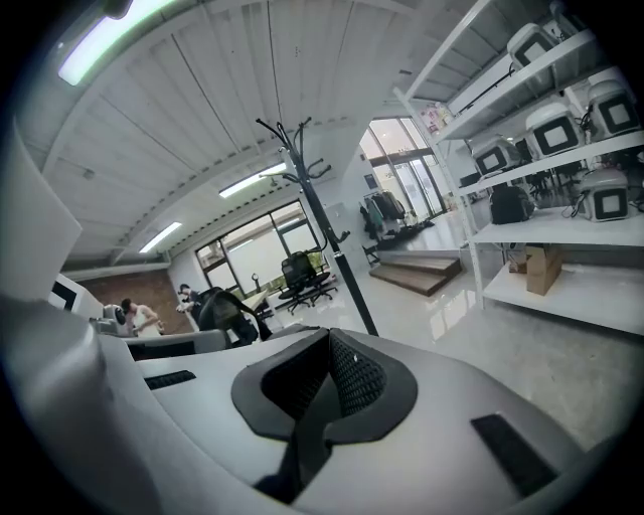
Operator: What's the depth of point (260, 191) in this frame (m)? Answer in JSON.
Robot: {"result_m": 3.355}
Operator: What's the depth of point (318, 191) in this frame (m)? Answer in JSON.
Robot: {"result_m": 3.992}
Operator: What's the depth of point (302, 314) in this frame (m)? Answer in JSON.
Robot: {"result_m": 2.824}
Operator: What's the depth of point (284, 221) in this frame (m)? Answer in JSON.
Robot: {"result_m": 4.128}
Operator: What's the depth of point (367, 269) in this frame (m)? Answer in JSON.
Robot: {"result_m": 3.722}
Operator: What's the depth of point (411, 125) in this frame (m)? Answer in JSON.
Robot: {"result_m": 4.593}
